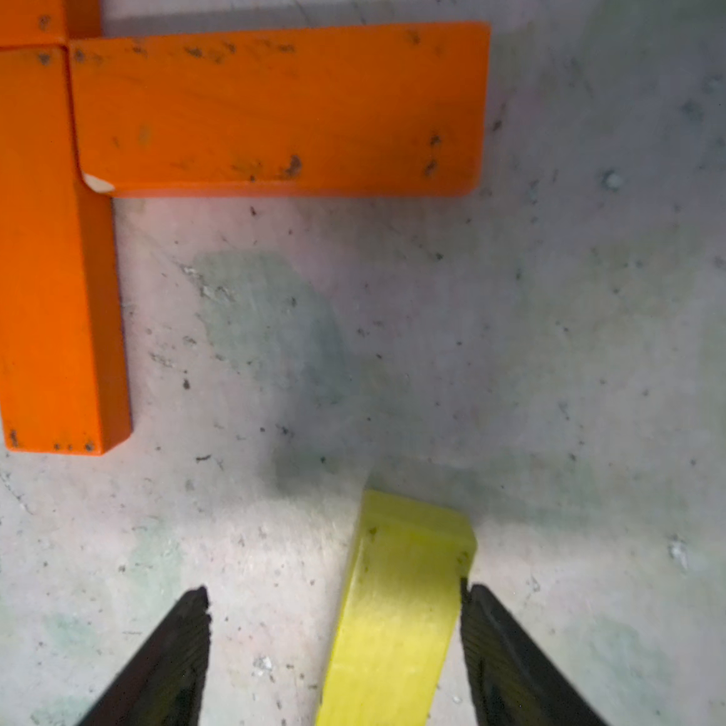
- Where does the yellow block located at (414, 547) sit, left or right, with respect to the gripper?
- My answer: right.
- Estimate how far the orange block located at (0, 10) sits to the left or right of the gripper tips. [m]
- Probably 0.074 m left.
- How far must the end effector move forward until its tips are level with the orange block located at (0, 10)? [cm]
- Close to 5.5 cm.
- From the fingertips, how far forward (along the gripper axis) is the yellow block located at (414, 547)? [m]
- Something like 0.012 m.
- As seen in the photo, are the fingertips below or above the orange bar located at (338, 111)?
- In the photo, the fingertips are below the orange bar located at (338, 111).
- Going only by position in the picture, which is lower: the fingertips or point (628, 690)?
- Point (628, 690) is lower in the picture.
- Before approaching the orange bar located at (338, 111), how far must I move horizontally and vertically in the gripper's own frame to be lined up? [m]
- You'd move 0.002 m right and 0.093 m up.
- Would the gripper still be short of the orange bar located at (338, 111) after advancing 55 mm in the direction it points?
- No
